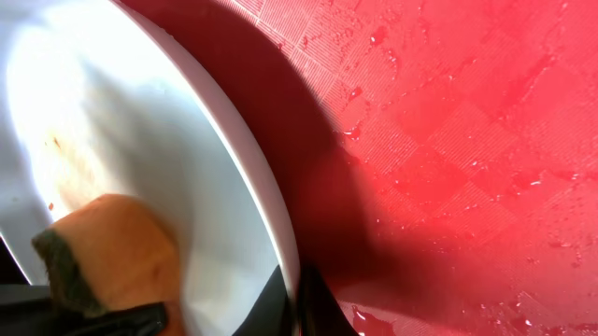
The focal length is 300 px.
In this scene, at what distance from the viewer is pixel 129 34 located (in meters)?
0.094

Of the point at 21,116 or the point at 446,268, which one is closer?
the point at 446,268

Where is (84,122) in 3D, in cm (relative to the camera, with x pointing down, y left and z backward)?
(-1.8, 8.8, -12.5)

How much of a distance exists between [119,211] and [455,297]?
124mm

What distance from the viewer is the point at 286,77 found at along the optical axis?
0.261 feet

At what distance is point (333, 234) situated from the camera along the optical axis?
0.292 ft

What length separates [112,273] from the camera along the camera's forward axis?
0.113 meters

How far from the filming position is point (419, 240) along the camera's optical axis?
77mm

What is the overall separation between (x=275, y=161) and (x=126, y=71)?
6.1 centimetres

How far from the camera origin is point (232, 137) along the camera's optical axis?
0.264ft

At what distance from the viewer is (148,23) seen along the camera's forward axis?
0.292ft

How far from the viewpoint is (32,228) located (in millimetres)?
154

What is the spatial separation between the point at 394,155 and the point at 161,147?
8.0cm

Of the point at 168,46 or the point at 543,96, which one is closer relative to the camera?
the point at 543,96

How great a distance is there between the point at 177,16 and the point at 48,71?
0.077 meters

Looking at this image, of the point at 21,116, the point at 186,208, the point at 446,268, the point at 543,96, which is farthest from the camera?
the point at 21,116

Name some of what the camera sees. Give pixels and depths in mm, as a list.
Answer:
- plate (56, 144): 142 mm

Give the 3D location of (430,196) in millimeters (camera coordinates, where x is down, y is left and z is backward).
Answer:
(7, -32, -72)
